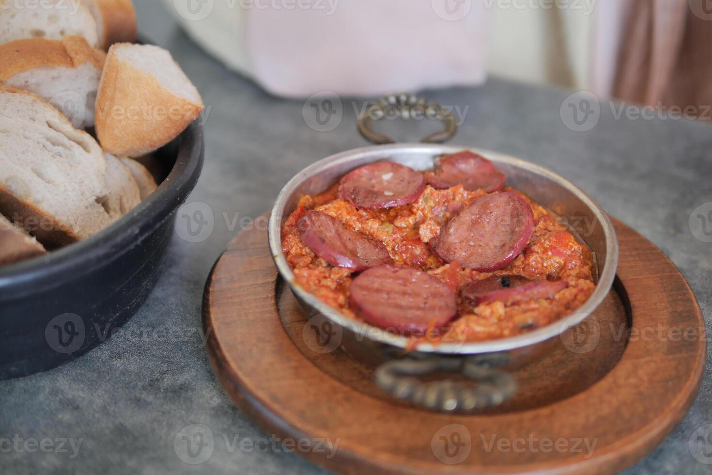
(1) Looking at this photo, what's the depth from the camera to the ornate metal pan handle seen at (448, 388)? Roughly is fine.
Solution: about 14 inches
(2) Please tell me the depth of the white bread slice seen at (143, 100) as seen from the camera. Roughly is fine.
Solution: about 17 inches
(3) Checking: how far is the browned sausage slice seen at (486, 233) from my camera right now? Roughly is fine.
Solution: about 17 inches
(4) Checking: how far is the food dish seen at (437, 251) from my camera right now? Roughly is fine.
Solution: about 17 inches
